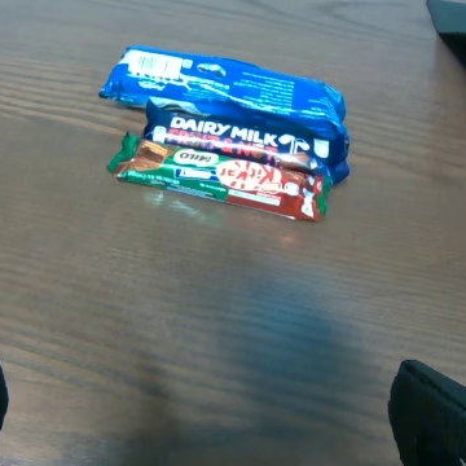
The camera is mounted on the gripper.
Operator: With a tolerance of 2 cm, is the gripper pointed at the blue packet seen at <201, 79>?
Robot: No.
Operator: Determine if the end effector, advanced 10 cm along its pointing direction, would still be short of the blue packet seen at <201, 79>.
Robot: Yes.
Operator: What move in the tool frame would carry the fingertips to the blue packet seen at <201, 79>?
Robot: Right: 0.5 cm; up: 4.0 cm; forward: 23.7 cm.
